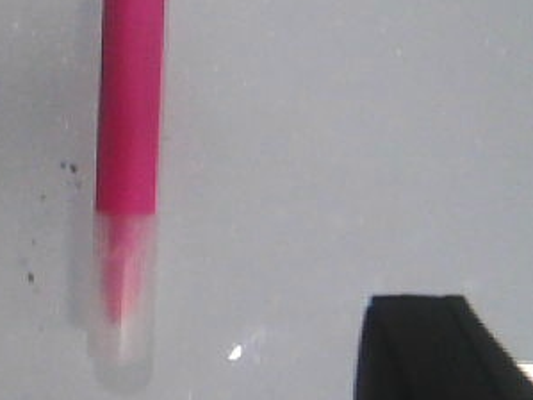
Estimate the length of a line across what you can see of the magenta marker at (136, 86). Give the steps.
True span ≈ 1.6 cm
Opposite edges: (100, 85), (160, 87)
Apparent span = √((160 - 100)² + (87 - 85)²) = 60 px
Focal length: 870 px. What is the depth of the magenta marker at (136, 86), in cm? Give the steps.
Depth = focal length × true span / apparent span = 870 × 1.6 / 60 = 23.2 cm
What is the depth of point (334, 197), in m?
0.234
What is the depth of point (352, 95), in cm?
23.5
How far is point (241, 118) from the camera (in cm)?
23.4
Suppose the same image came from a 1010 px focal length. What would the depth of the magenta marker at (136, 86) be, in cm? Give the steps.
Depth = focal length × true span / apparent span = 1010 × 1.6 / 60 = 26.9 cm
